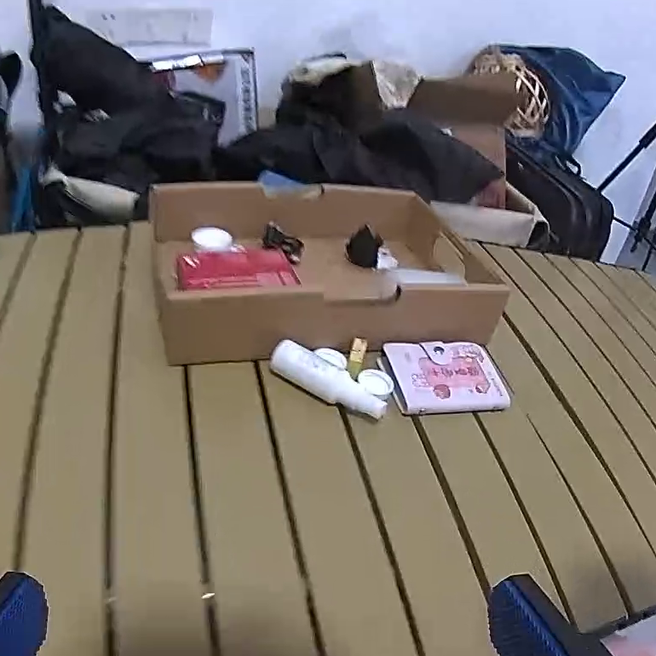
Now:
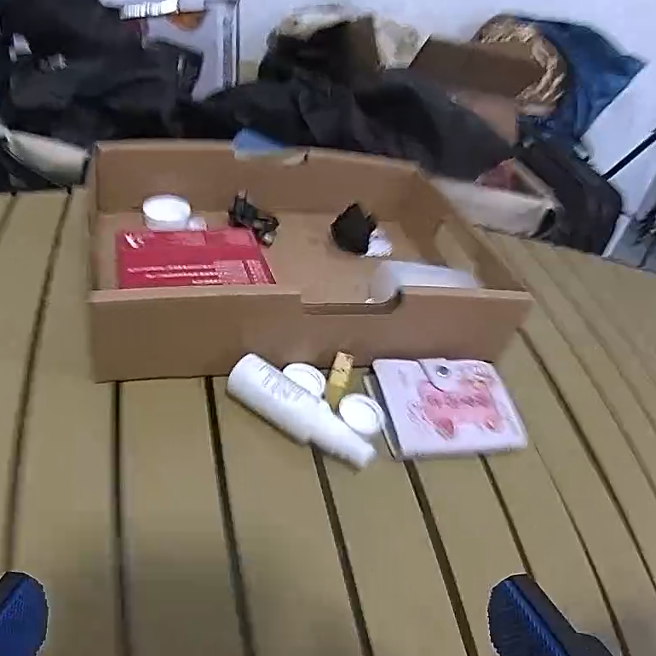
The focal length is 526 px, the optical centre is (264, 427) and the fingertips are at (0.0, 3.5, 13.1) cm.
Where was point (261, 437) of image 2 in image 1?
[299, 401]
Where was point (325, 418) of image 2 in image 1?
[347, 383]
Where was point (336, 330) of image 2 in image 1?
[353, 322]
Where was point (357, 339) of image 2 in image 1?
[369, 328]
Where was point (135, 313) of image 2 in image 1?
[198, 308]
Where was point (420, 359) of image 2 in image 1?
[420, 343]
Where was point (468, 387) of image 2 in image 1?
[461, 361]
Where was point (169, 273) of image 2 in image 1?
[221, 283]
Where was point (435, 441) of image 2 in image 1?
[435, 401]
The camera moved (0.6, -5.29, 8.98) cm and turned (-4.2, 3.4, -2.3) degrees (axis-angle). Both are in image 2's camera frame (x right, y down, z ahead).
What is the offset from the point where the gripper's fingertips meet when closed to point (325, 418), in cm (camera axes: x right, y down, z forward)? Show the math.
Same point in image 1: (347, 383)
Lens distortion: small
Corrected for the turn = (347, 383) rotated by (4.2, -3.4, 2.3) degrees = (318, 347)
Shift in y = 347 - 418 = -71 px
Pixels from centre = 347 - 427 = -80 px
Depth = (focal length * move down - pixels from centre * move ahead) / shift = (526 * (-5.29) - (-80) * 8.98) / (-71) = (-2782.54 - (-718.4)) / (-71) = -2064.14 / (-71) = 29.1 cm
Right of the camera = (x - centre x) * depth / focal length = (325 - 264) * 29.1 / 526 = 3.4 cm
Down from the camera = (y - centre y) * depth / focal length = (418 - 427) * 29.1 / 526 = -0.5 cm
From the fingertips = (right, down, depth) - fingertips = (3.4, -0.5, 29.1) - (0.0, 3.5, 13.1) = (3.4, -4.0, 16.0) cm
Would the fingertips close on that exact spot? no
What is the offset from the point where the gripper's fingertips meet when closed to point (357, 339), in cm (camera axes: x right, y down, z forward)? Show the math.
Same point in image 1: (369, 328)
Lens distortion: small
Corrected for the turn = (369, 328) rotated by (4.2, -3.4, 2.3) degrees = (343, 292)
Shift in y = 292 - 339 = -47 px
Pixels from centre = 292 - 427 = -135 px
Depth = (focal length * move down - pixels from centre * move ahead) / shift = (526 * (-5.29) - (-135) * 8.98) / (-47) = (-2782.54 - (-1212.3)) / (-47) = -1570.24 / (-47) = 33.4 cm
Right of the camera = (x - centre x) * depth / focal length = (357 - 264) * 33.4 / 526 = 5.9 cm
Down from the camera = (y - centre y) * depth / focal length = (339 - 427) * 33.4 / 526 = -5.6 cm
From the fingertips = (right, down, depth) - fingertips = (5.9, -5.6, 33.4) - (0.0, 3.5, 13.1) = (5.9, -9.1, 20.3) cm
Would the fingertips close on that exact spot? no
